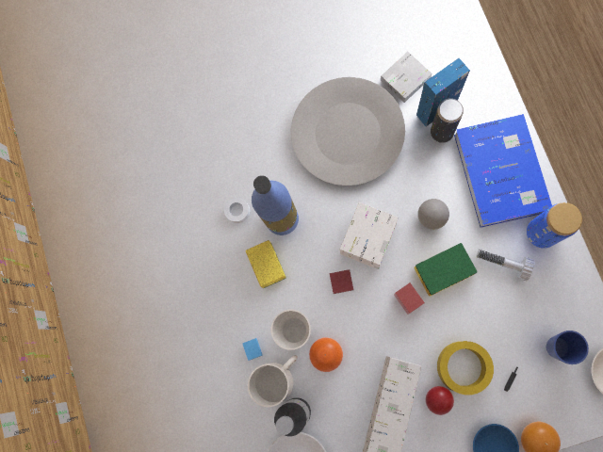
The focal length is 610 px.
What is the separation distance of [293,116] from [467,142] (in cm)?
39.2

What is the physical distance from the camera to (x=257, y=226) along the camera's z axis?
137.9cm

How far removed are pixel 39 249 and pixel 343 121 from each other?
75.1cm

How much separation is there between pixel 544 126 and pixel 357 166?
0.73 metres

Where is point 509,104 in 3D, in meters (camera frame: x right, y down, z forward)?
(0.470, -0.276, 1.383)

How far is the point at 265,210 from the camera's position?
117.0 cm

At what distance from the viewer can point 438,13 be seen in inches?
56.74

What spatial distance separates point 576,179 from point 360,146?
2.310ft

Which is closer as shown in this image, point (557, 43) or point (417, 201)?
point (417, 201)

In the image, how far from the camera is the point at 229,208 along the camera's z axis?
1.38 metres

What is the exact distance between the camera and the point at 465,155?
1334 millimetres

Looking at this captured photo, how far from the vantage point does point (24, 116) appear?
4.870 feet

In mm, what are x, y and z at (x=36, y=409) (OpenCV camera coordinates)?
(-501, 346, 1156)

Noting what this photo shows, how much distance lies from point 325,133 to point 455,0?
44.6 cm

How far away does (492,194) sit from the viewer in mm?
1312

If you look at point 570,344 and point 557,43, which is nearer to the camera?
point 570,344

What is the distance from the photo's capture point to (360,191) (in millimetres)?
1374

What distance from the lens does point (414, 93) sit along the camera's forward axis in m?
1.41

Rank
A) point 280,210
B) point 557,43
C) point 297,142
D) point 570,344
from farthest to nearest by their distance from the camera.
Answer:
1. point 557,43
2. point 297,142
3. point 570,344
4. point 280,210

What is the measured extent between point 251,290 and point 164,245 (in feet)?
0.74

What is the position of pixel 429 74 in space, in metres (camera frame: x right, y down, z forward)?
(0.289, -0.343, 1.387)

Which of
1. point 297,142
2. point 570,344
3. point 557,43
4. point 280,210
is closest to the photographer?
point 280,210

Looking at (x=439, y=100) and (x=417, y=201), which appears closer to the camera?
(x=439, y=100)
